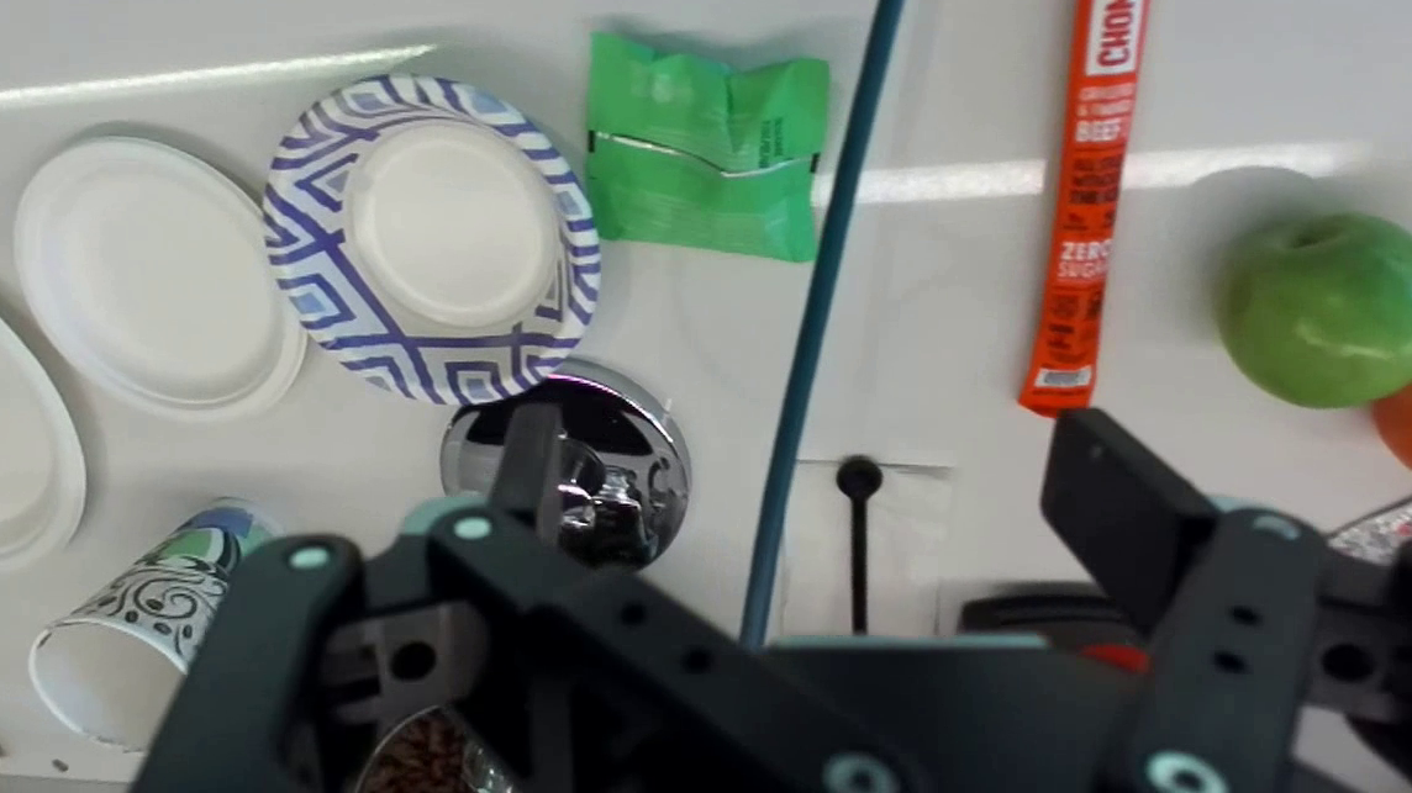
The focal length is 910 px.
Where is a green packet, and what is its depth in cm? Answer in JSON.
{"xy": [701, 201], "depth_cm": 37.4}
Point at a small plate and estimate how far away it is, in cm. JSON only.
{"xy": [159, 274], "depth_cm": 45.5}
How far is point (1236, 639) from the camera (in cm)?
8.7
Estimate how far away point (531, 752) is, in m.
0.10
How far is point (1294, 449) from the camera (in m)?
0.40
